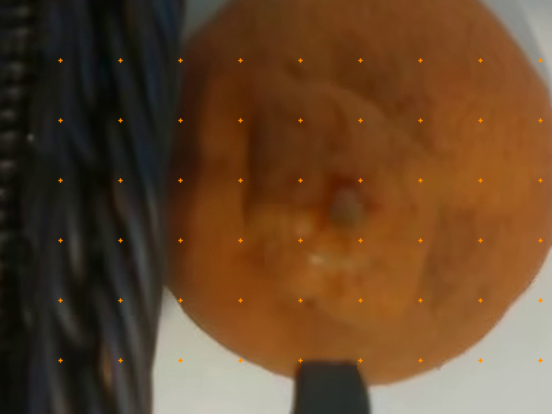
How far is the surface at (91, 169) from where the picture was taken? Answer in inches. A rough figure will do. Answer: Looks like 5 in.
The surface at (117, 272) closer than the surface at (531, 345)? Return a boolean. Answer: true
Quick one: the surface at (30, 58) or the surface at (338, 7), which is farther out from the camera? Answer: The surface at (30, 58) is deeper.
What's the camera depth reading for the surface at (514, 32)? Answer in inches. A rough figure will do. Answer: Approximately 8 in.
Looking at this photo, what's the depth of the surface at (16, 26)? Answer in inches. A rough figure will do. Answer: Estimated at 8 in.
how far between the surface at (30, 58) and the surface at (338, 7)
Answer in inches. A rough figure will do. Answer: Roughly 3 in in a straight line.
